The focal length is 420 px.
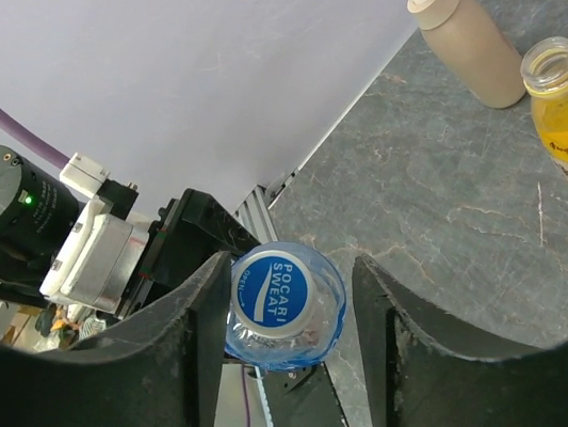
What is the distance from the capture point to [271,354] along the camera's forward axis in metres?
0.182

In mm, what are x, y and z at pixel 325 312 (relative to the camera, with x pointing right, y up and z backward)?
(18, -44, -184)

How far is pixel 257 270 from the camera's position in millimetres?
148

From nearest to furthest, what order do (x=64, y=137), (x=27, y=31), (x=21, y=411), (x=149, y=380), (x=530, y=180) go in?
(x=21, y=411), (x=149, y=380), (x=530, y=180), (x=27, y=31), (x=64, y=137)

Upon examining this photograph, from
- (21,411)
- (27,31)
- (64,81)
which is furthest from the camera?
(64,81)

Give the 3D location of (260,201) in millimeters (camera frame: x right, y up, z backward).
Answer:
(-45, 24, -820)

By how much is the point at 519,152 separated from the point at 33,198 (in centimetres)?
44.8

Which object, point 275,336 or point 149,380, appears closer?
point 149,380

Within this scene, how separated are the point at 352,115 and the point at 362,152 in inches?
3.42

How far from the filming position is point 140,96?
2.248ft

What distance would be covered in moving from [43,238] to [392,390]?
24.0 cm

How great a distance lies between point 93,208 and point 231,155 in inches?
23.60

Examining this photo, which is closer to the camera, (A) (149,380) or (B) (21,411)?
(B) (21,411)

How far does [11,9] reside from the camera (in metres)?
0.571

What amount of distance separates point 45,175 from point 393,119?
1.587 ft

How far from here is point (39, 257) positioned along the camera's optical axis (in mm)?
267

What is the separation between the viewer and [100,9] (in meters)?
0.595

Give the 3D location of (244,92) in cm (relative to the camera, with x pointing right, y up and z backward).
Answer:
(-6.8, 20.9, -72.2)

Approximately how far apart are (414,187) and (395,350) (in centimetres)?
47.7

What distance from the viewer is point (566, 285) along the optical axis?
360mm

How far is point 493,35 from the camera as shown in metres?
0.409

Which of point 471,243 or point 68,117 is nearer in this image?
point 471,243

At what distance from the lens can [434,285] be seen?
462 mm
